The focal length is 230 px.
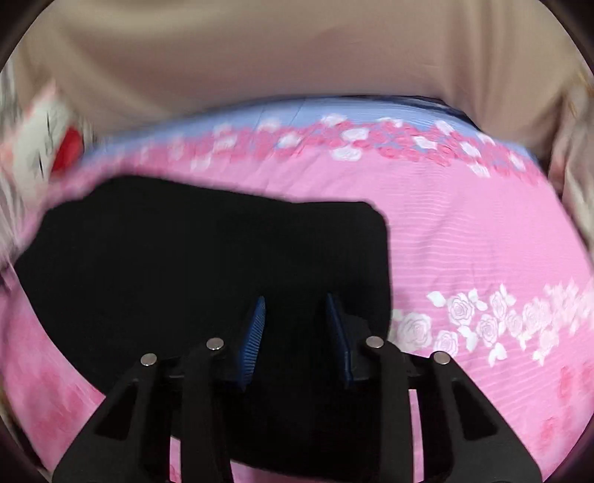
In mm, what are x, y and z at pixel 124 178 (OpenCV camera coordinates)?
(-224, -80, 226)

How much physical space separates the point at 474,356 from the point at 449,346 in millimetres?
22

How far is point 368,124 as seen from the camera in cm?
30.1

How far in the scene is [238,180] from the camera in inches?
9.48

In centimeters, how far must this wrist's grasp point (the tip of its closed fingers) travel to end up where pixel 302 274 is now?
2.2

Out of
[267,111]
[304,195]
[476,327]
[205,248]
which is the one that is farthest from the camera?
[267,111]

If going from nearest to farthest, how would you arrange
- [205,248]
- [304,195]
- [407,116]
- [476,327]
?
[476,327]
[205,248]
[304,195]
[407,116]

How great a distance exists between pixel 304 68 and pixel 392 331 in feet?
1.20

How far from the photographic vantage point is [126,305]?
0.441ft

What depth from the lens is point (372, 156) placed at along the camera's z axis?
0.25 metres

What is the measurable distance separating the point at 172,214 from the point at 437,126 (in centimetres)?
39.8

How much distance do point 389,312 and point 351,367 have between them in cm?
7.2

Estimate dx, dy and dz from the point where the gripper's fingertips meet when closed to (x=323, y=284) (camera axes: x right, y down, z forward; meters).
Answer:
(0.016, -0.009, 0.010)

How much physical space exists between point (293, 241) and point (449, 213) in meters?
0.15

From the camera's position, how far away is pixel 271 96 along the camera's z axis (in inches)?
14.18

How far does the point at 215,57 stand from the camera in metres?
0.26

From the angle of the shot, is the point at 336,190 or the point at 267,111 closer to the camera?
the point at 336,190

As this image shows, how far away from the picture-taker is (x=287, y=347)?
11.9 cm

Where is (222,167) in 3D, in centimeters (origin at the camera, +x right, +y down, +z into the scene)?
(-9.3, -9.2, 26.6)

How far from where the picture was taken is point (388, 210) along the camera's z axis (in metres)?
0.19

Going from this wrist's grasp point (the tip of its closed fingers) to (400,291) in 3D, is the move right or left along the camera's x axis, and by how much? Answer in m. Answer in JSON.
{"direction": "right", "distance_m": 0.068}

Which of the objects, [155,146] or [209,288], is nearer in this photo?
[209,288]

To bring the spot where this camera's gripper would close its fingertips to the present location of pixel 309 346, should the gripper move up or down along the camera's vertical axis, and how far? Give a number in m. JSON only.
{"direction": "down", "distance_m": 0.023}

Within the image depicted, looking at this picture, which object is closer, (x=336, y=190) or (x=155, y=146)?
(x=336, y=190)

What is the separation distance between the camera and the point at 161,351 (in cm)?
11.6

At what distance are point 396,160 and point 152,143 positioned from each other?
46.7 cm

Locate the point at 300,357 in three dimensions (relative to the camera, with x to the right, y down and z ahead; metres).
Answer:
(0.002, 0.065, 0.114)
